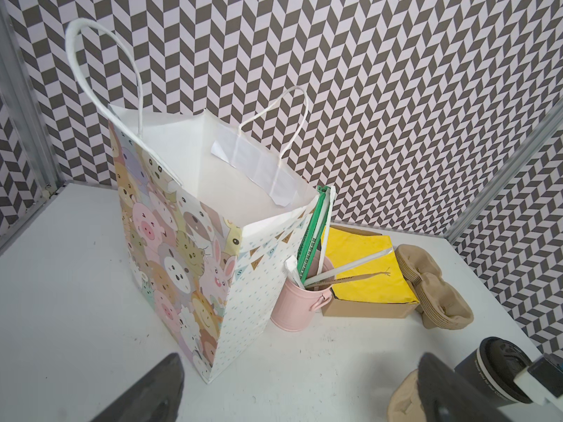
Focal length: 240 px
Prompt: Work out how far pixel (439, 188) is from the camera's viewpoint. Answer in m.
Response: About 0.741 m.

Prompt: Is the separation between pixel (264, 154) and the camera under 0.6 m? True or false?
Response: true

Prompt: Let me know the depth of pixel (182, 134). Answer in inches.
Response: Close to 13.1 in.

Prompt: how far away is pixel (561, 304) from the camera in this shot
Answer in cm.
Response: Approximately 55.9 cm.

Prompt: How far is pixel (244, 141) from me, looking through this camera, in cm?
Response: Depth: 31.7 cm.

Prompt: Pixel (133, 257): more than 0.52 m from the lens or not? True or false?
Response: false

